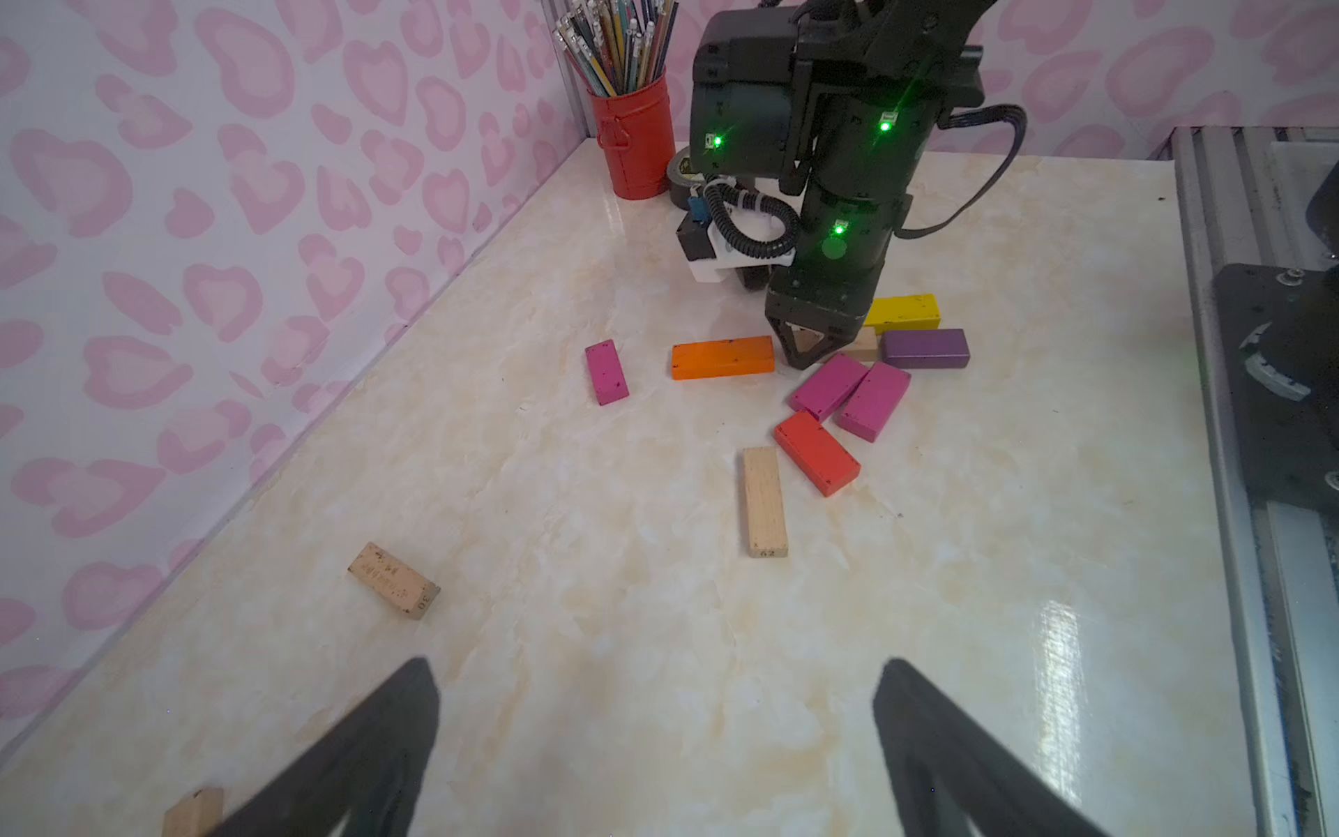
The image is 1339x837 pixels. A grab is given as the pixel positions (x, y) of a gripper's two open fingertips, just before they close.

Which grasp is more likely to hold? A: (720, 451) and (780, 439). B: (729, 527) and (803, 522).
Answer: B

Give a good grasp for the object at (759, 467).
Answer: [[732, 505], [795, 502]]

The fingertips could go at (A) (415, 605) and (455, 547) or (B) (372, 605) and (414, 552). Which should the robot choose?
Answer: B

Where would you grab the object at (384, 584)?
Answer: [[374, 609], [416, 552]]

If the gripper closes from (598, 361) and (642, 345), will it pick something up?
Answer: No

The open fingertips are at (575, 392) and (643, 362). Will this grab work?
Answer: Yes

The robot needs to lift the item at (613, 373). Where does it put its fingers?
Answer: [[584, 385], [633, 367]]

